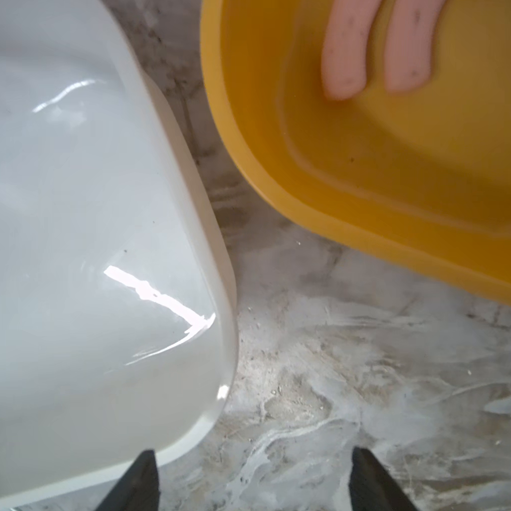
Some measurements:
Operator: What forward advance puts the fingertips level with the yellow tub at [460, 268]?
Robot: about 2.4 centimetres
Operator: sideways offset the yellow tub at [460, 268] vs gripper
Robot: right: 5.7 centimetres
Operator: Going by the picture from the wrist, should the gripper shift up or shift down to point at the yellow tub at [460, 268]?
Robot: up
